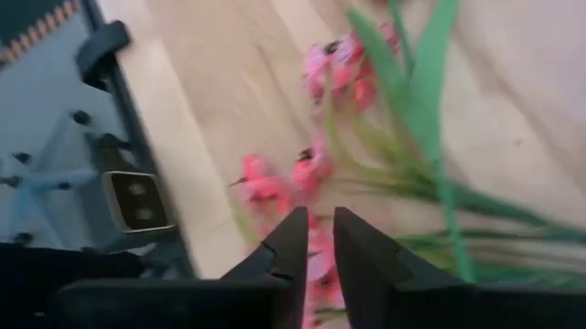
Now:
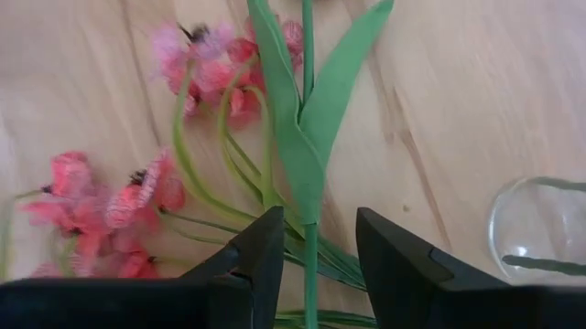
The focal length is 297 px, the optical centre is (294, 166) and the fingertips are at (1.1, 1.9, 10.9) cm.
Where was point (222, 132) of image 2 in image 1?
[352, 113]
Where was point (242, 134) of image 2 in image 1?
[368, 111]
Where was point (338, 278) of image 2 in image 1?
[471, 204]
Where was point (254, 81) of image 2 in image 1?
[366, 72]
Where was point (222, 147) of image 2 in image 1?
[355, 125]
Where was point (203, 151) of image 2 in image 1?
[342, 131]
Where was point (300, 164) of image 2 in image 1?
[420, 118]
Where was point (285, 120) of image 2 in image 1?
[399, 90]
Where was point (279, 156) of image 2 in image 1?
[402, 117]
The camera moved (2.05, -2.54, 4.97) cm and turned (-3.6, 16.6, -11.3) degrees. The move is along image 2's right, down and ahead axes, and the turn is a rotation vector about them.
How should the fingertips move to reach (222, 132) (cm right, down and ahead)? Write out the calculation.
In image 1: (352, 113)
Lens distortion: small
Without the rotation = (352, 113) rotated by (3.6, -16.6, 11.3) degrees = (277, 99)
Disparity in x = 277 - 222 = 55 px
Pixels from centre = 277 - 294 = -17 px
Depth = (focal length * move right - pixels from centre * move ahead) / disparity = (297 * 2.05 - (-17) * 4.97) / 55 = (608.85 - (-84.49)) / 55 = 693.34 / 55 = 12.6 cm
Right of the camera = (x - centre x) * depth / focal length = (222 - 294) * 12.6 / 297 = -3.1 cm
Down from the camera = (y - centre y) * depth / focal length = (132 - 166) * 12.6 / 297 = -1.4 cm
From the fingertips = (right, down, depth) - fingertips = (-3.1, -1.4, 12.6) - (1.1, 1.9, 10.9) = (-4.2, -3.3, 1.7) cm
Is that point where the fingertips would close? no
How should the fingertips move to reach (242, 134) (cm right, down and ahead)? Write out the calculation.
In image 1: (368, 111)
Lens distortion: small
Without the rotation = (368, 111) rotated by (3.6, -16.6, 11.3) degrees = (292, 101)
Disparity in x = 292 - 242 = 50 px
Pixels from centre = 292 - 294 = -2 px
Depth = (focal length * move right - pixels from centre * move ahead) / disparity = (297 * 2.05 - (-2) * 4.97) / 50 = (608.85 - (-9.94)) / 50 = 618.79 / 50 = 12.4 cm
Right of the camera = (x - centre x) * depth / focal length = (242 - 294) * 12.4 / 297 = -2.2 cm
Down from the camera = (y - centre y) * depth / focal length = (134 - 166) * 12.4 / 297 = -1.3 cm
From the fingertips = (right, down, depth) - fingertips = (-2.2, -1.3, 12.4) - (1.1, 1.9, 10.9) = (-3.3, -3.2, 1.5) cm
Is that point where the fingertips would close? no
